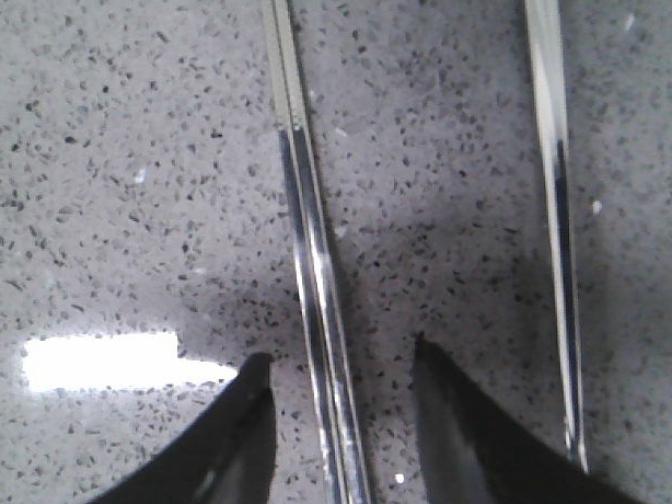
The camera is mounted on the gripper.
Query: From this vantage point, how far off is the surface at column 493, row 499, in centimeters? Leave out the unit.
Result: 6.4
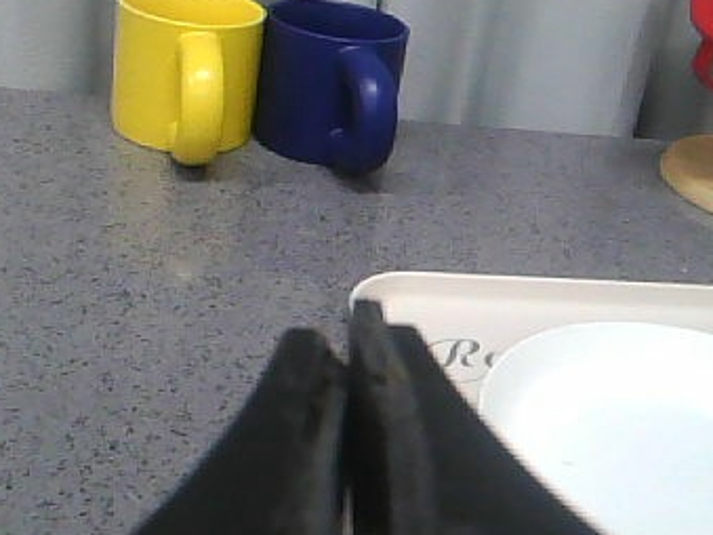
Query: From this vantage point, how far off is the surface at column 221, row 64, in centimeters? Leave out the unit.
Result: 56.6
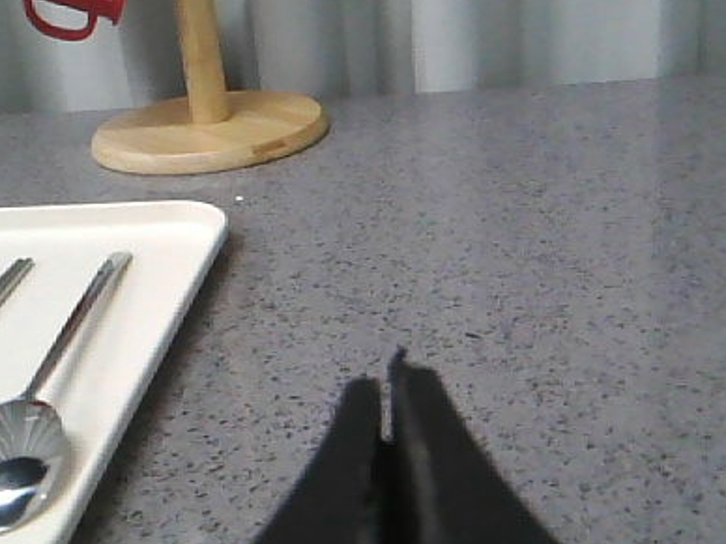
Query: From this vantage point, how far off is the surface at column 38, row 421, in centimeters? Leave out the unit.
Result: 29.2
